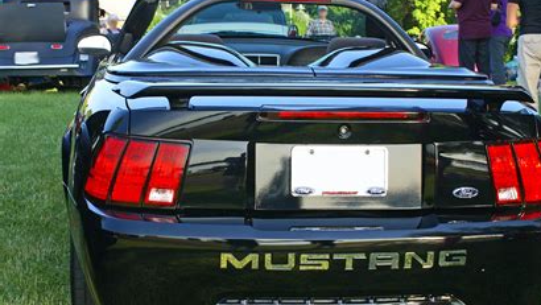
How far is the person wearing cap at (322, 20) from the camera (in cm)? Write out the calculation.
Edges: (321, 5), (321, 36)
Actual span ~ 23.3 cm
Span in the image = 36 - 5 = 31 px
Focal length ~ 800 px
Depth = focal length * actual span / span in the image = 800 * 23.3 / 31 = 601.3 cm
